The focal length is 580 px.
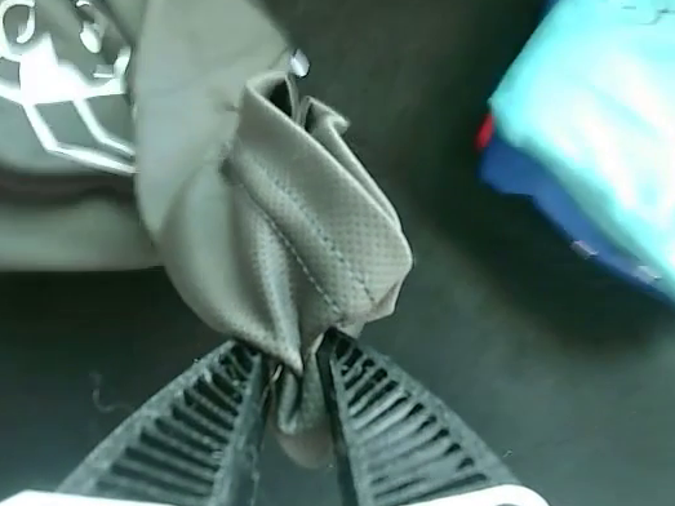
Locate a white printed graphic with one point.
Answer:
[45, 78]

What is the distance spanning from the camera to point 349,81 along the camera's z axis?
1.075ft

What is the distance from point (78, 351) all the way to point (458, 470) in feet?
0.78

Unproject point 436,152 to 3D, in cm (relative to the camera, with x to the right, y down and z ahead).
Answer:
(5.6, -5.7, 33.3)

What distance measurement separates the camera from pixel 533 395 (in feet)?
1.05

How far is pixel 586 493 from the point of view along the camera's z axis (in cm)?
31.9

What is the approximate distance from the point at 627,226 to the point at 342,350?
0.654 feet

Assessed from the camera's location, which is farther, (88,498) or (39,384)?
(39,384)

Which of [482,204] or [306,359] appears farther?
[482,204]

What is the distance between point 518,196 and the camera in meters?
0.34

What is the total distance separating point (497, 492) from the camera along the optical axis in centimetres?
8.1

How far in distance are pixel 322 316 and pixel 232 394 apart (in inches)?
0.97

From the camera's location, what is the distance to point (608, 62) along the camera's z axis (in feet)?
0.90

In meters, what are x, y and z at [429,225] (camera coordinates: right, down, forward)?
(0.051, -0.015, 0.325)

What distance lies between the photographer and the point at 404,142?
0.33m

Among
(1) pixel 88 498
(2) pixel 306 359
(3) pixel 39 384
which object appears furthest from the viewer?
(3) pixel 39 384

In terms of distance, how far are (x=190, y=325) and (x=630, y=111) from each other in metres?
0.23

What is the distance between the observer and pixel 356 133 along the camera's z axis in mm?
322
